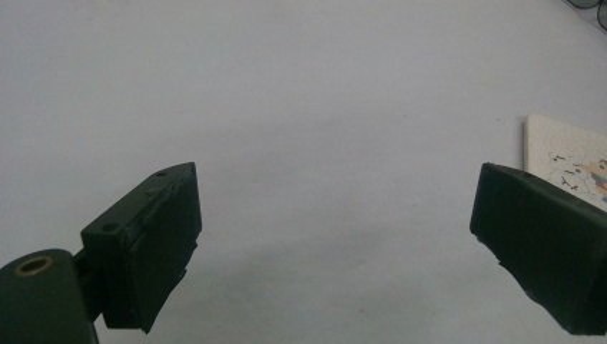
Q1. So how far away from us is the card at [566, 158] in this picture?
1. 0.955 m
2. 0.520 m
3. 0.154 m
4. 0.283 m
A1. 3.

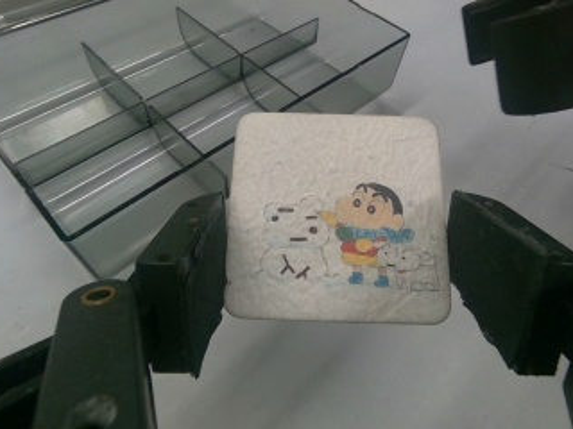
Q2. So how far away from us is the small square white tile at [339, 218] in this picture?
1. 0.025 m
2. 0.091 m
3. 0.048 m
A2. 2.

